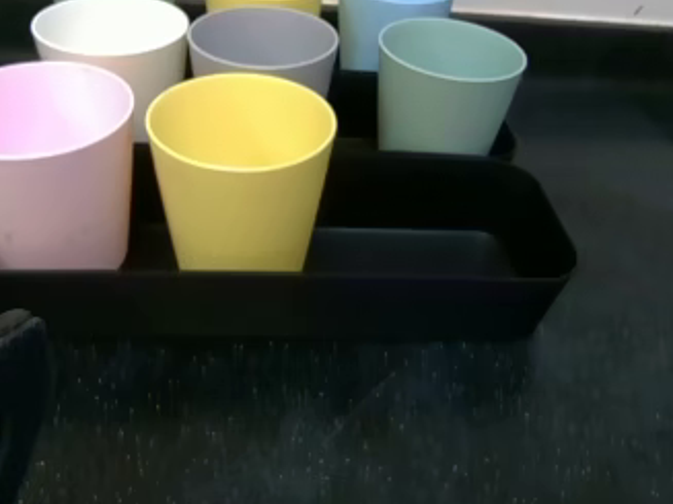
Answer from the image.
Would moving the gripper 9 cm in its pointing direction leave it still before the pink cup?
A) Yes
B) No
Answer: A) Yes
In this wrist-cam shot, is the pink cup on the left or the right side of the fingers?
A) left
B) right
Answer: A) left
